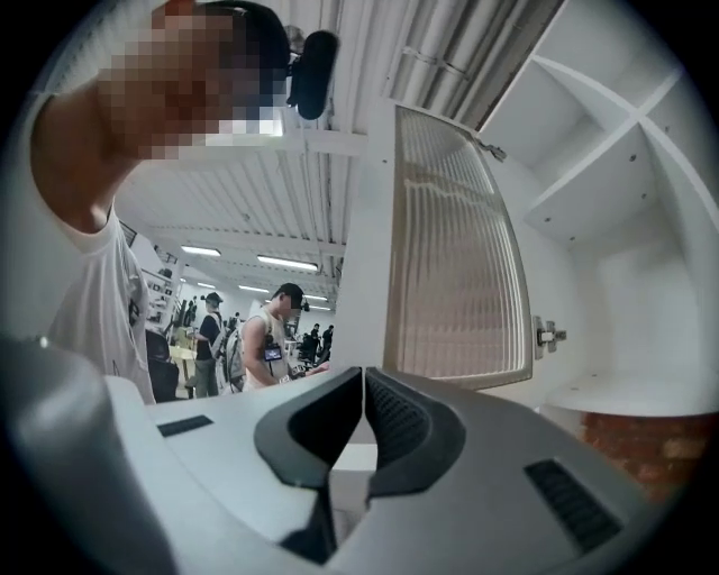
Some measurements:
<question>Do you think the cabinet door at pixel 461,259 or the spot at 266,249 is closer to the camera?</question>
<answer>cabinet door at pixel 461,259</answer>
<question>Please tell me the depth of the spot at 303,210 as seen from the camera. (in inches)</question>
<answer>86.6</answer>
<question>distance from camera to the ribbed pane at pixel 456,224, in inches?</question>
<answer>8.3</answer>
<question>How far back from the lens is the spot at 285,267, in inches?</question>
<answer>129.5</answer>
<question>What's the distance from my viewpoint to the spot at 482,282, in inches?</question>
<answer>7.4</answer>
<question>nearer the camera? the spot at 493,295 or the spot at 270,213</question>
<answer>spot at 493,295</answer>
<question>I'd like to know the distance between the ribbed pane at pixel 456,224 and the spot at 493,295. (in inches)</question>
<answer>4.3</answer>
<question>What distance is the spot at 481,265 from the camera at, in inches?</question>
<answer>7.7</answer>
